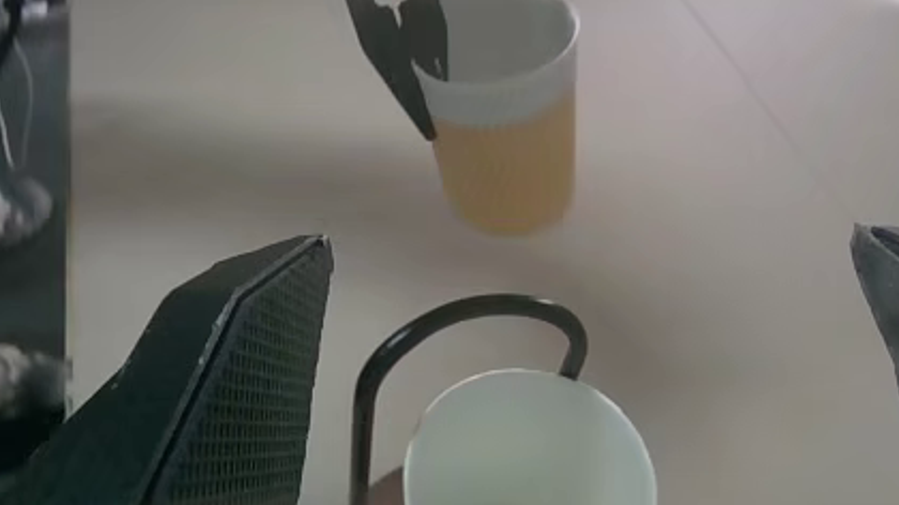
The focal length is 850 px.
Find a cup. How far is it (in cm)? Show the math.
Pixel: (501, 110)
Edge pixels: (429, 109), (575, 114)
Span in the image = √((575 − 429)² + (114 − 109)²) = 146 px
True span ≈ 5.4 cm
Distance from the camera = focal length × true span / span in the image = 850 × 5.4 / 146 = 31.4 cm
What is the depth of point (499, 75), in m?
0.333
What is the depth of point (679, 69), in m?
0.544
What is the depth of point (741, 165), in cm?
48.8
